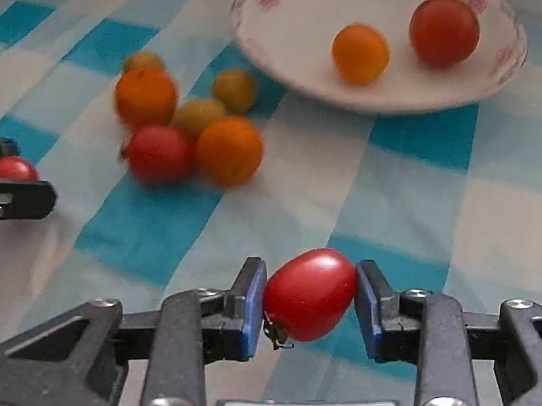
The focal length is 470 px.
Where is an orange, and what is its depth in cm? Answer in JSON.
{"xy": [229, 146], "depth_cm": 21.3}
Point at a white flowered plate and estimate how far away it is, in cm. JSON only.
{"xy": [289, 12], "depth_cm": 31.3}
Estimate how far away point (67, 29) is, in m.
0.323
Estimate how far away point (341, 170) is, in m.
0.238
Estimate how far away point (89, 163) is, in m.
0.239
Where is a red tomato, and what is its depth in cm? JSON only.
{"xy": [306, 297], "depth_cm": 13.0}
